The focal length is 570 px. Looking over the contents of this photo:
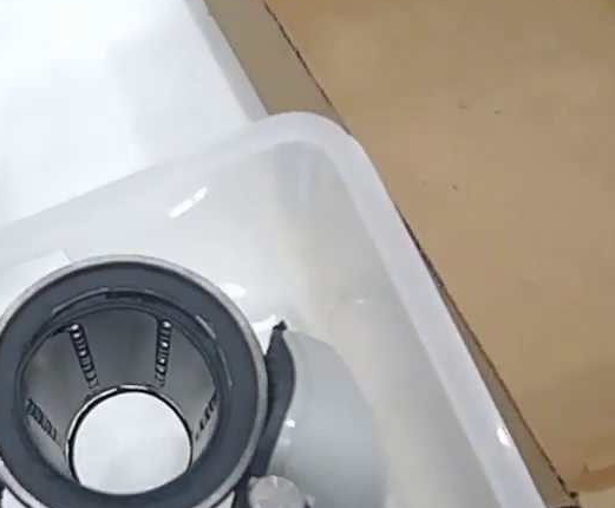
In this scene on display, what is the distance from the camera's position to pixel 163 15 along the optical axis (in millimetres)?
322

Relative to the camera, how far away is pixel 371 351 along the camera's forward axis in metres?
0.171

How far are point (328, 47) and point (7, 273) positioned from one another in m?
0.204

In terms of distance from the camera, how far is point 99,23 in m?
0.323

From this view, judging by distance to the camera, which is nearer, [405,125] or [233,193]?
[233,193]

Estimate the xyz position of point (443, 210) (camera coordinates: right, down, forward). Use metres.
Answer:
(0.052, -0.016, 0.256)

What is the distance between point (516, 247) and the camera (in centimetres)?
24.8

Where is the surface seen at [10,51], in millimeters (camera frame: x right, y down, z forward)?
(-169, -120, 316)

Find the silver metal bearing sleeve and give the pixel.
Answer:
[122, 342]

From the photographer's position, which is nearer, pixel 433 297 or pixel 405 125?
pixel 433 297

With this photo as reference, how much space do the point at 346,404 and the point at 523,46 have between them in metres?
0.242

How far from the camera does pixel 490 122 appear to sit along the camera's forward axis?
277 mm

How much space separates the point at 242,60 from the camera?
0.288 m

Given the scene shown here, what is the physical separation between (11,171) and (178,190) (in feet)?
0.554

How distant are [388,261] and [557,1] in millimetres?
225

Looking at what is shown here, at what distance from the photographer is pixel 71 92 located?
29.9cm

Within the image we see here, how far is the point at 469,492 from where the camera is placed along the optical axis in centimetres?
12.8

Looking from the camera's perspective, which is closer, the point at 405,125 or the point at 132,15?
the point at 405,125
